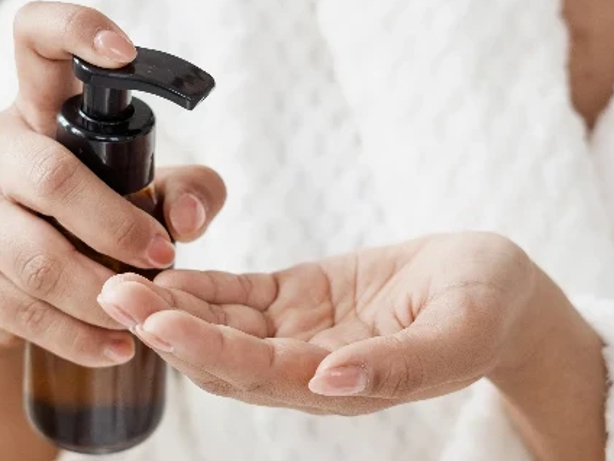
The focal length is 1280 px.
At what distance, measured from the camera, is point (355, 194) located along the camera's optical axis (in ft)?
2.62

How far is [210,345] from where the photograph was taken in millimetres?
479

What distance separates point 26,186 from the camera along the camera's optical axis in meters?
0.55

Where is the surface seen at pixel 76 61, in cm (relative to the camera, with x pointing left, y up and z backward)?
(10, 7, -54)

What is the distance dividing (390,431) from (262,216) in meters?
0.15

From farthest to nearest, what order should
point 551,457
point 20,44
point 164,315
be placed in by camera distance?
point 551,457 > point 20,44 > point 164,315

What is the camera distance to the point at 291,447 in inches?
30.3

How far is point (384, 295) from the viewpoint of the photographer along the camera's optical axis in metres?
0.61

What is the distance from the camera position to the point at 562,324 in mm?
657

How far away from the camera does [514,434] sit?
75cm

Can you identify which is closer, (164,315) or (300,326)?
(164,315)

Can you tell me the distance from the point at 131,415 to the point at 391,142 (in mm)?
241

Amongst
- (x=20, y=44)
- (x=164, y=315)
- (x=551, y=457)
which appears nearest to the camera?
(x=164, y=315)

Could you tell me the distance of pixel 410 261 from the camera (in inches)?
24.3

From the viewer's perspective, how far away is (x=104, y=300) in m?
0.49

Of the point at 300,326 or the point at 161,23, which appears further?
the point at 161,23

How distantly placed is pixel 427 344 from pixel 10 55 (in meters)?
0.37

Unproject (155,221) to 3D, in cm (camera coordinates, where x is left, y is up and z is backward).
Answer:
(7, 0, -56)

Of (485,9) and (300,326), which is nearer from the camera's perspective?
(300,326)

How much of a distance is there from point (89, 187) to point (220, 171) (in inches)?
9.7

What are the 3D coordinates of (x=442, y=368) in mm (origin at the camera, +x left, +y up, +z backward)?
(-54, -55, -514)

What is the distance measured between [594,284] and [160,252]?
0.32 meters

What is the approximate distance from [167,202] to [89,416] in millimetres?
120
